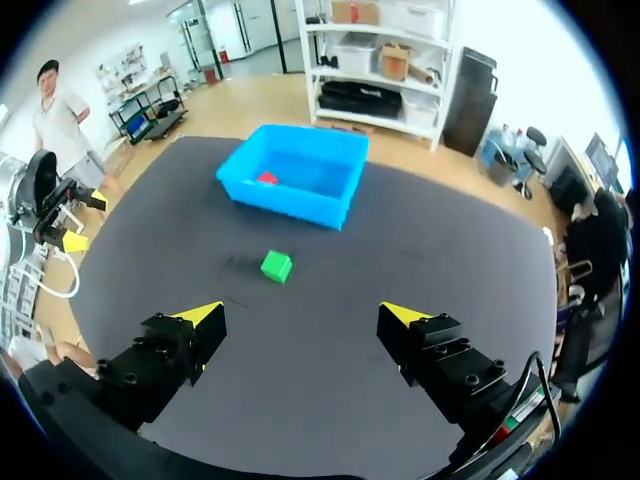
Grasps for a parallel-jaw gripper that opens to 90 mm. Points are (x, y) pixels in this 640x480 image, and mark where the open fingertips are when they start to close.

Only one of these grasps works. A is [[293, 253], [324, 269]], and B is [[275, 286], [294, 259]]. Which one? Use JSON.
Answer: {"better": "B", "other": "misses"}

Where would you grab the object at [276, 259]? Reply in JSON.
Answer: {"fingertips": [[258, 257], [301, 280]]}

